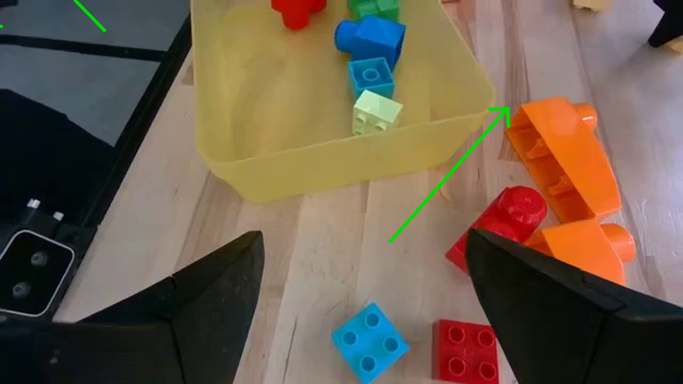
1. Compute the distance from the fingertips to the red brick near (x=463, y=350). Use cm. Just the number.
12
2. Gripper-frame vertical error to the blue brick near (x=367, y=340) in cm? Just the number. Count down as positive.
+9
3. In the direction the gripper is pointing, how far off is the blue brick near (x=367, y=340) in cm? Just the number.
5
